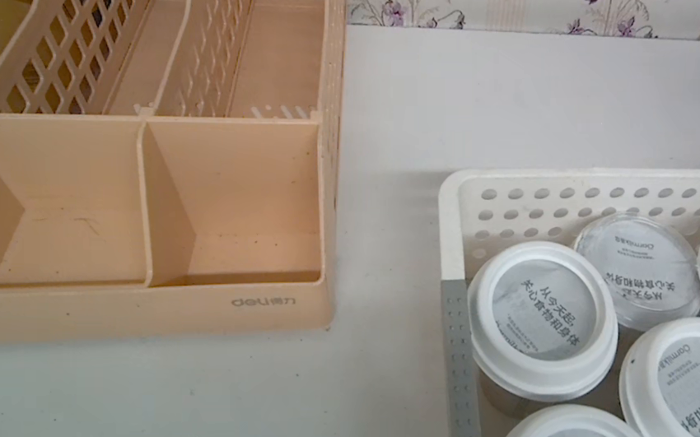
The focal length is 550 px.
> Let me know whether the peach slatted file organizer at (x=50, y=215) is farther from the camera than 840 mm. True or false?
false
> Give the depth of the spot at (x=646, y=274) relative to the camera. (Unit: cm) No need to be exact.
From where the picture was taken, the spot at (x=646, y=274) is about 26 cm away.
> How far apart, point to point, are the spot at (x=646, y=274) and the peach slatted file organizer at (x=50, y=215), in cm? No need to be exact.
The distance from the spot at (x=646, y=274) to the peach slatted file organizer at (x=50, y=215) is 32 cm.
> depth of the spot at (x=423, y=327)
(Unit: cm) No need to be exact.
The spot at (x=423, y=327) has a depth from the camera of 32 cm.
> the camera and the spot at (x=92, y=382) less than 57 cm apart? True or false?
true
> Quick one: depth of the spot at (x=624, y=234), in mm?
The distance between the lens and the spot at (x=624, y=234) is 281 mm.
